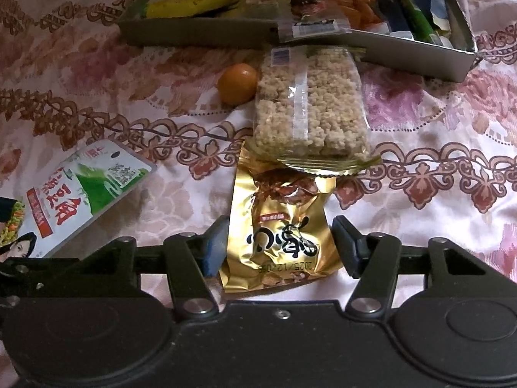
The real-world distance between the floral blanket at (484, 165) and the small orange at (237, 82) is approximately nineteen centimetres.
To fit around the small orange at (237, 82), the fingers should spread three centimetres.
